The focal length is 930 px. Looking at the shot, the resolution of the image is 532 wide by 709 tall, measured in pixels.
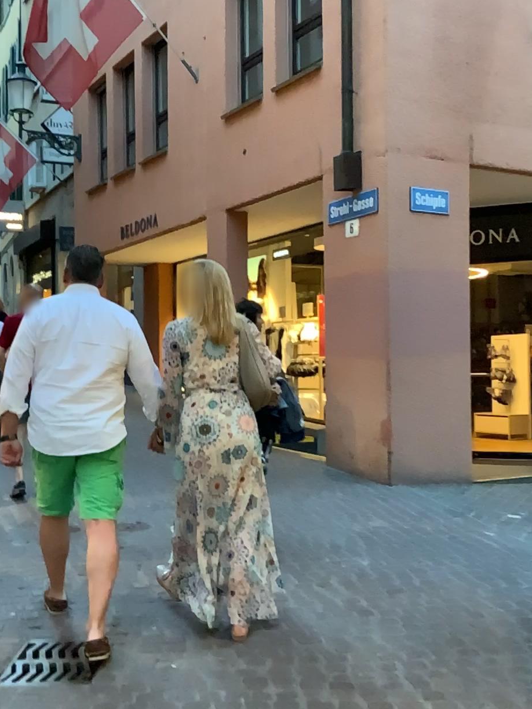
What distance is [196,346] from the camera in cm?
416

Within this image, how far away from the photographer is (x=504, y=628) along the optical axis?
408 centimetres

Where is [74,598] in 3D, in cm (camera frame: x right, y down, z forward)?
(-83, 106, 399)

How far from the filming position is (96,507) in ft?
13.0

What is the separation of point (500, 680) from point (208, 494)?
142 cm

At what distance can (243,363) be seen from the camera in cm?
418

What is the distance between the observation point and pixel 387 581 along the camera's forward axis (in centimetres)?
480

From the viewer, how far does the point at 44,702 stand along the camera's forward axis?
10.9ft

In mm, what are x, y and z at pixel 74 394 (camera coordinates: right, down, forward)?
(-820, 169, 3941)

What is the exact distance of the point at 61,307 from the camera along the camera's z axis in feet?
13.2

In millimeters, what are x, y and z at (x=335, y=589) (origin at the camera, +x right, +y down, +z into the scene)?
(346, 1179, 4668)

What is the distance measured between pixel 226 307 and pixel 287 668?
1.57 meters

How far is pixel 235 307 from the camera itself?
424cm

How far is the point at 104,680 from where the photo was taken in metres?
3.54

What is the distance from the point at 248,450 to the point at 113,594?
3.85 ft
